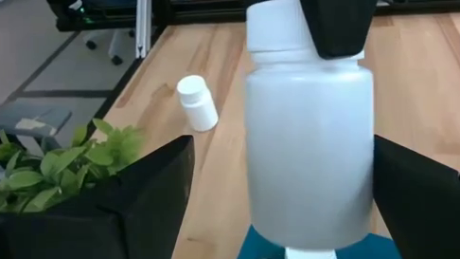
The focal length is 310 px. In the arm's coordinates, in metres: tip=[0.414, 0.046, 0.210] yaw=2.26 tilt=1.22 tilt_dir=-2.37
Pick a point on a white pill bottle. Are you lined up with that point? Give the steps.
White pill bottle: at (308, 157)
Where the gripper would land if lowered straight down: (286, 150)
Gap right in the image ≈ 0.007 m
Gap up in the image ≈ -0.019 m
Image right, in the arm's axes = (cos(yaw), sin(yaw)) = (cos(2.26), sin(2.26)) = (-0.636, 0.772)
Image up, in the arm's axes = (-sin(yaw), cos(yaw)) = (-0.772, -0.636)
Move = gap right × image right + gap up × image up = 0.007 × (-0.636, 0.772) + (-0.019) × (-0.772, -0.636) = (0.010, 0.017) m
New position = tip + move = (0.414, 0.046) + (0.010, 0.017) = (0.424, 0.063) m
Distance to move = √(0.010² + 0.017²) = 0.01972 m
Lined up (within 0.02 m)? 0.01972 < 0.02, so yes
